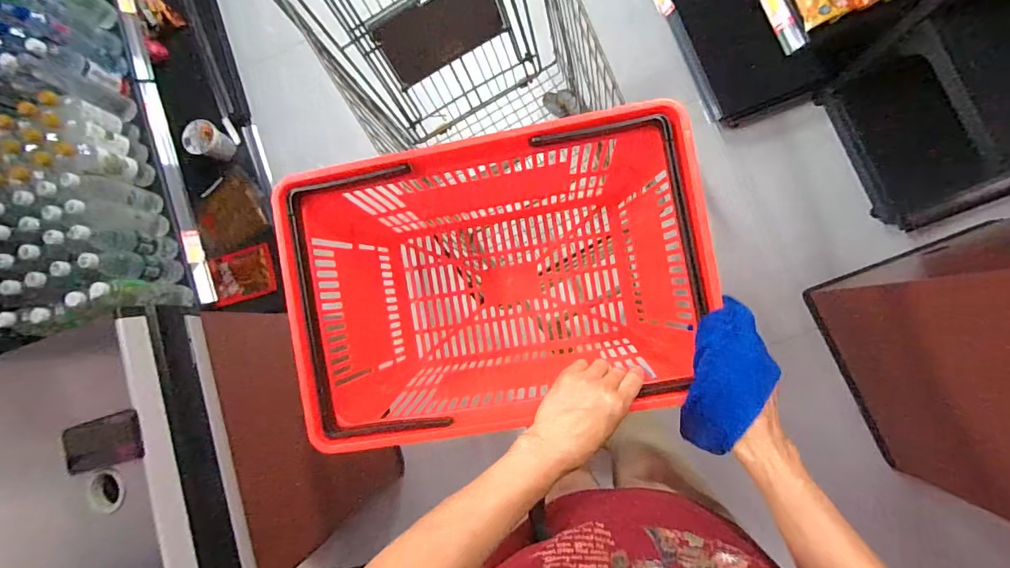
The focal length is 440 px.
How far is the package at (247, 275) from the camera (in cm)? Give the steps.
Opposite edges: (213, 283), (275, 266)
True size ~ 20.9 cm
Size in pixels = sqrt((275 - 213)**2 + (283 - 266)**2) = 64 px
Depth = focal length * true size / size in pixels = 440 * 20.9 / 64 = 143.7 cm
